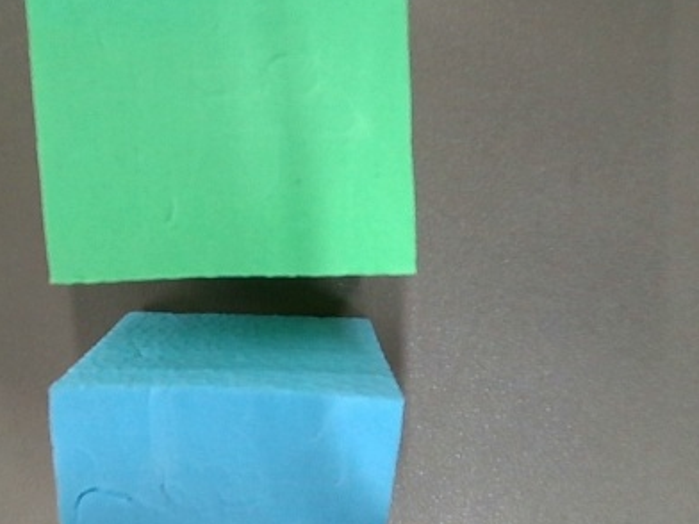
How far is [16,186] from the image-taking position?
0.162 meters

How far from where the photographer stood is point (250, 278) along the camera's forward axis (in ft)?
0.551

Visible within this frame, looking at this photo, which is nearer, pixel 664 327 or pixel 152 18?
pixel 152 18

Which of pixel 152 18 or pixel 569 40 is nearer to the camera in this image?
pixel 152 18

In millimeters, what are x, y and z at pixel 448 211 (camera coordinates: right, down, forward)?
(23, -12, 171)

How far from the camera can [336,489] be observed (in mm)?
110

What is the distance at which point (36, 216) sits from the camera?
163 mm

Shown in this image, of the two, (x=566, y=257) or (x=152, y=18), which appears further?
(x=566, y=257)

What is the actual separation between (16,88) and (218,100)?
8.4 cm

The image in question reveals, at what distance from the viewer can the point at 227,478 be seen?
0.108 metres

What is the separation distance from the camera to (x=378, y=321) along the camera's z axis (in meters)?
0.172

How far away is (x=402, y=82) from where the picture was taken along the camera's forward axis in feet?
0.352

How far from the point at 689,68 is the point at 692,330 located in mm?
63

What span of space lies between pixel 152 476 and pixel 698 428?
140 millimetres

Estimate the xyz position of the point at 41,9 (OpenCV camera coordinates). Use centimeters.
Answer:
(-4.6, -3.8, 10.1)

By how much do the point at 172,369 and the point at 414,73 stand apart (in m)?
0.094

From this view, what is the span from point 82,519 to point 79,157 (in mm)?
59

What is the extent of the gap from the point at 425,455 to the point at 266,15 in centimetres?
11.6

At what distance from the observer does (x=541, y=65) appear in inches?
6.69

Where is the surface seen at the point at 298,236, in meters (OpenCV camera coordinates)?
(-0.008, -0.004, 0.108)

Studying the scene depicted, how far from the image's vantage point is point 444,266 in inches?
6.78
